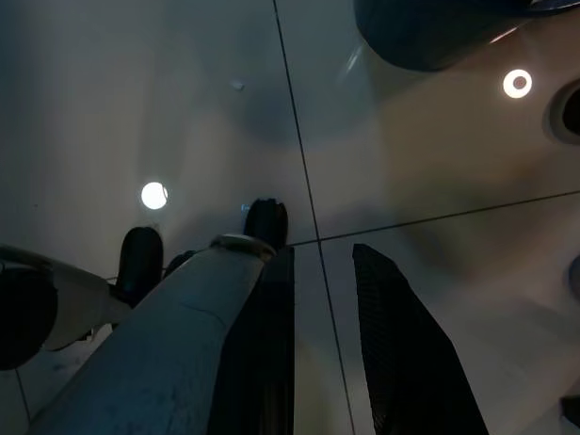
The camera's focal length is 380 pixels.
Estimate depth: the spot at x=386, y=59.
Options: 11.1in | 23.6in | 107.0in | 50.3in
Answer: 23.6in
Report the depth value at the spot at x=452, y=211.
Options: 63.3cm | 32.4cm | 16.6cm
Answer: 63.3cm
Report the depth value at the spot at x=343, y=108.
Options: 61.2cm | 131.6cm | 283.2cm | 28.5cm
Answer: 61.2cm
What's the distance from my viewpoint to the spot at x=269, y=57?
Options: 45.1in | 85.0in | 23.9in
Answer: 23.9in
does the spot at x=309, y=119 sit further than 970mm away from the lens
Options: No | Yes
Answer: No
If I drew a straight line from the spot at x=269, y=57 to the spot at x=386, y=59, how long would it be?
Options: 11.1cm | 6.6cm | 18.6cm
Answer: 18.6cm
